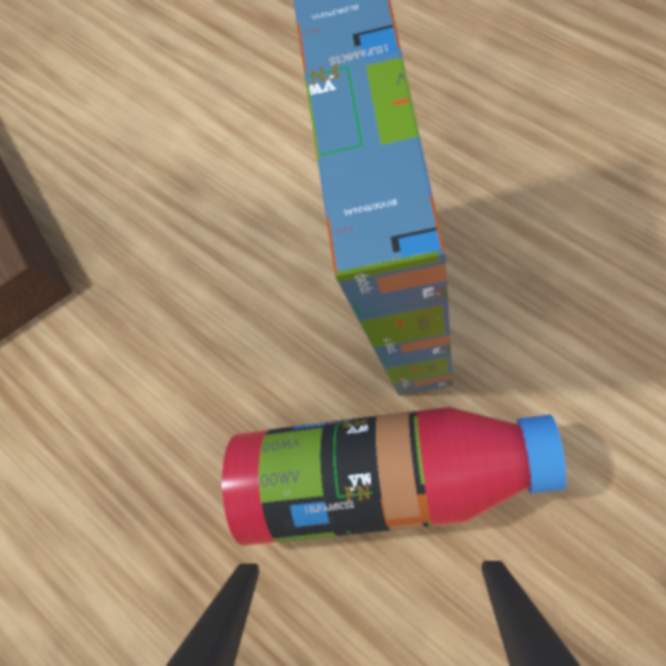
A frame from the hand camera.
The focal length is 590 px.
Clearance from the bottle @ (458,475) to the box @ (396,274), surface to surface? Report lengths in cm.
1.2
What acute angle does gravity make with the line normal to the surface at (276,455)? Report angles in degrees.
24
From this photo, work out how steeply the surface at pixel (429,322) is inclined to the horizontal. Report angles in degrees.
90
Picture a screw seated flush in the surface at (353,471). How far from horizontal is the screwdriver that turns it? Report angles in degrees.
90
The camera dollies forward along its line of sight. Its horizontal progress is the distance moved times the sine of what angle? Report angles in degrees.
20
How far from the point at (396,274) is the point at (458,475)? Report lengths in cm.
10.7
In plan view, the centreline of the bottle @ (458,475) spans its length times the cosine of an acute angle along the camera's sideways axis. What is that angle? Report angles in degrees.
5
